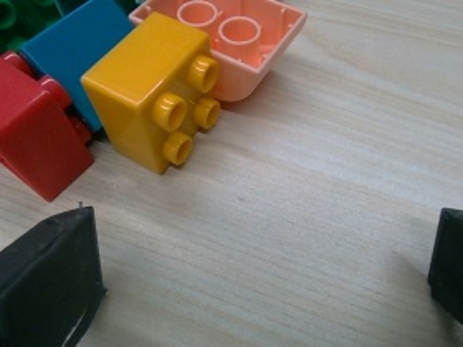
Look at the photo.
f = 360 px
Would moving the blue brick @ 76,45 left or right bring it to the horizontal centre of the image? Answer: Right.
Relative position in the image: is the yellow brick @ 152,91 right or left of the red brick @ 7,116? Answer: Right.
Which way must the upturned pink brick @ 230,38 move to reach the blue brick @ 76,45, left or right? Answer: Left.
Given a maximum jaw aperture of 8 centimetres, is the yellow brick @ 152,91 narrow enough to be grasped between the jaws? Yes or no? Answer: Yes.
